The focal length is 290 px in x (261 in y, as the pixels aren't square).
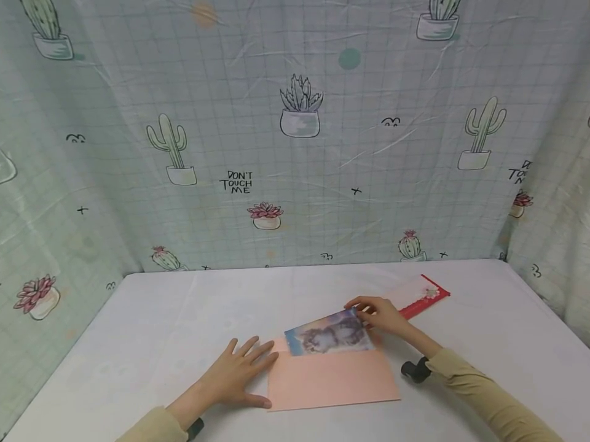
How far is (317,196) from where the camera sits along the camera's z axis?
65.7 cm

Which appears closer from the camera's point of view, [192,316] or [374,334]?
[374,334]

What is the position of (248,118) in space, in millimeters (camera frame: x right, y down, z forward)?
(-88, -218, 562)

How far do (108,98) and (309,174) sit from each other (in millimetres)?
396

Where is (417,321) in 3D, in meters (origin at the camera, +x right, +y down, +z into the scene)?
(0.258, 0.233, 0.591)

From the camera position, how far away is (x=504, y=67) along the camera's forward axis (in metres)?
0.502

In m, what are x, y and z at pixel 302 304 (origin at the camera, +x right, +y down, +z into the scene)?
(0.019, 0.213, 0.660)

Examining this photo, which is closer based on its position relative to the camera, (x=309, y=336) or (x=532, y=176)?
(x=309, y=336)

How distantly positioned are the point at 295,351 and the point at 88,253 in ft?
1.657

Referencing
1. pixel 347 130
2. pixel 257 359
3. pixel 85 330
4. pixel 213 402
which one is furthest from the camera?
pixel 85 330

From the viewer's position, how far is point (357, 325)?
1.858 feet

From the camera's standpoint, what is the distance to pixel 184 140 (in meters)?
0.587

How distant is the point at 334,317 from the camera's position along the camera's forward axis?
0.574 m

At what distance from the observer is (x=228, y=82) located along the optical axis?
1.727 feet

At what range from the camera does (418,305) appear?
62.8 centimetres

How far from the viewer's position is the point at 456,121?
1.850 feet

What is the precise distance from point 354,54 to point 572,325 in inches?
28.63

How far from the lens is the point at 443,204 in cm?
67.3

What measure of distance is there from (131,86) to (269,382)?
628 millimetres

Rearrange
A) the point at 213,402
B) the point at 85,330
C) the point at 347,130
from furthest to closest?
the point at 85,330 → the point at 347,130 → the point at 213,402

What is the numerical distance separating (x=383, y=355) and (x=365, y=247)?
0.964 ft

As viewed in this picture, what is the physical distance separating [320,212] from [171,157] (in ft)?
1.127
